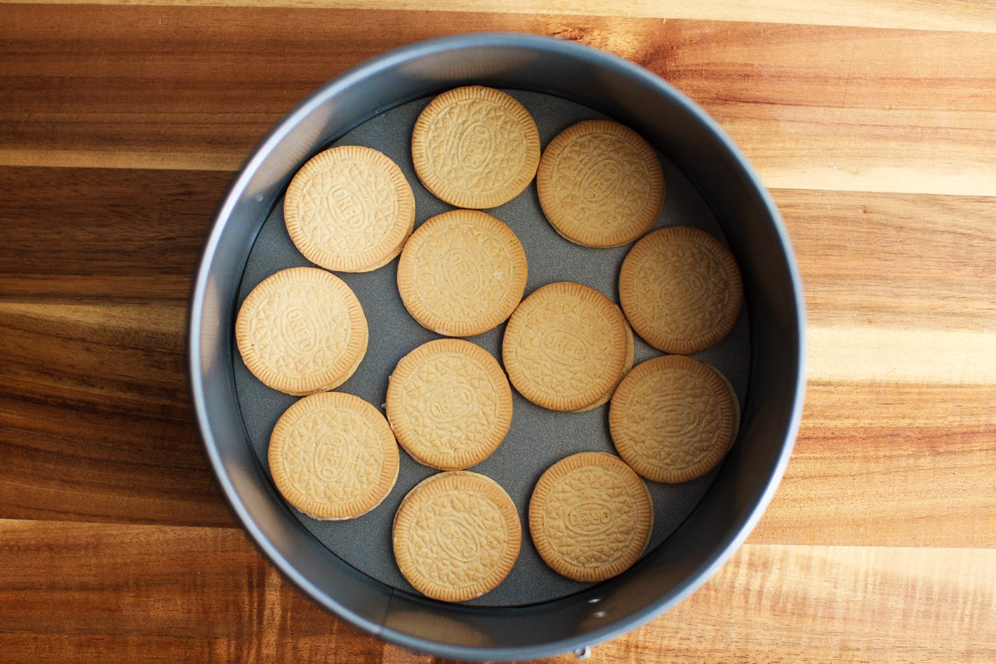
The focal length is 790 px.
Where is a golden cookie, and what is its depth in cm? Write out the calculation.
Pixel: (672, 418)
Endpoints: (616, 448), (731, 388)
Size in pixels = √((731 - 616)² + (448 - 388)²) = 130 px
Physical size ≈ 4.6 cm
Depth = focal length × physical size / size in pixels = 790 × 4.6 / 130 = 28.0 cm
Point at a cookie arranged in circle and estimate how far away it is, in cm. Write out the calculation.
Pixel: (456, 535)
Endpoints: (418, 590), (494, 480)
Size in pixels = √((494 - 418)² + (590 - 480)²) = 134 px
Physical size ≈ 4.6 cm
Depth = focal length × physical size / size in pixels = 790 × 4.6 / 134 = 27.1 cm
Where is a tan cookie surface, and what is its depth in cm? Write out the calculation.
Pixel: (462, 273)
Endpoints: (404, 305), (519, 242)
Size in pixels = √((519 - 404)² + (305 - 242)²) = 131 px
Physical size ≈ 4.6 cm
Depth = focal length × physical size / size in pixels = 790 × 4.6 / 131 = 27.7 cm
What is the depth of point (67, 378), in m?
0.29
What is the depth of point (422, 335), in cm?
28.2
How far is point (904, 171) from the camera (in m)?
0.30
